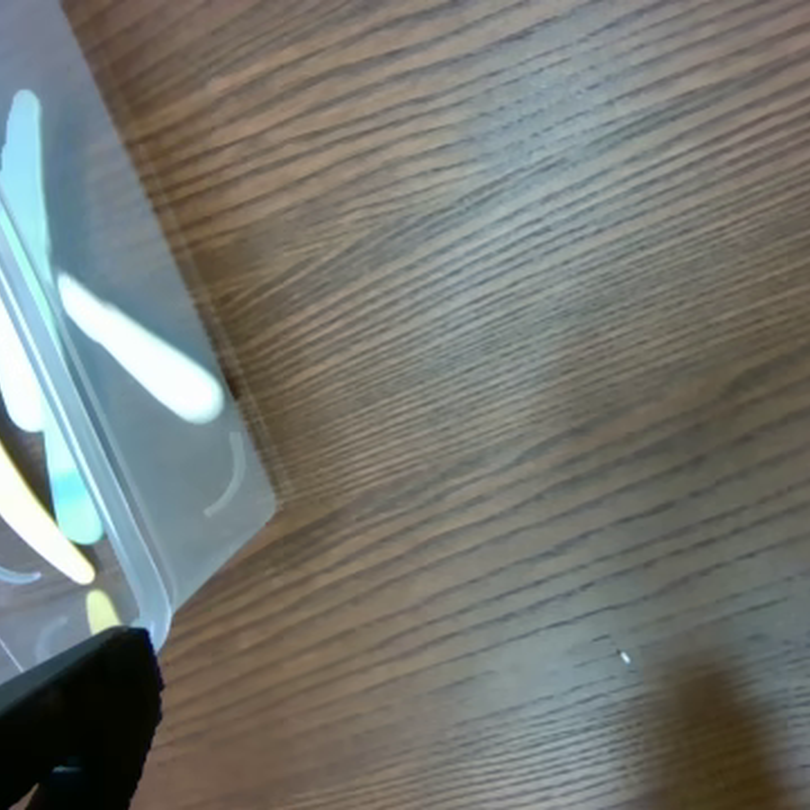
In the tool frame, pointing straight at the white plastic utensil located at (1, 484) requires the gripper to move down.
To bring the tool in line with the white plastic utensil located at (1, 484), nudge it left.
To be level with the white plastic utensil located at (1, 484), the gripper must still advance 18.7 cm.
